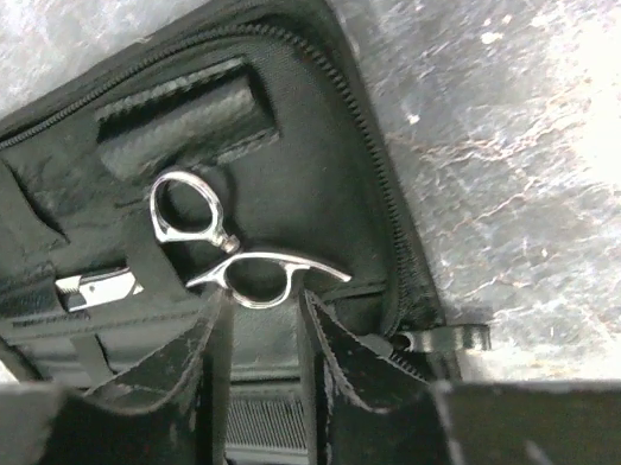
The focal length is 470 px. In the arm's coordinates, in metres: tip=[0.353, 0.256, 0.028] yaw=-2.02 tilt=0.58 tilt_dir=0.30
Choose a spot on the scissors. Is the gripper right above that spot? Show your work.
Scissors: pixel (215, 234)
Spot straight below the gripper: (272, 291)
Offset right in the picture ≈ -0.017 m
Offset up in the picture ≈ 0.021 m
Picture right, in the arm's axes = (cos(yaw), sin(yaw)) = (cos(-2.02), sin(-2.02)) = (-0.434, -0.901)
Picture up, in the arm's axes = (-sin(yaw), cos(yaw)) = (0.901, -0.434)
Move = offset right × picture right + offset up × picture up = -0.017 × (-0.434, -0.901) + 0.021 × (0.901, -0.434) = (0.026, 0.006) m
Target = tip + move = (0.353, 0.256) + (0.026, 0.006) = (0.379, 0.262) m
Length of the move = √(0.026² + 0.006²) = 0.027 m
Lined up (within 0.02 m)? 0.027 ≥ 0.02, so no
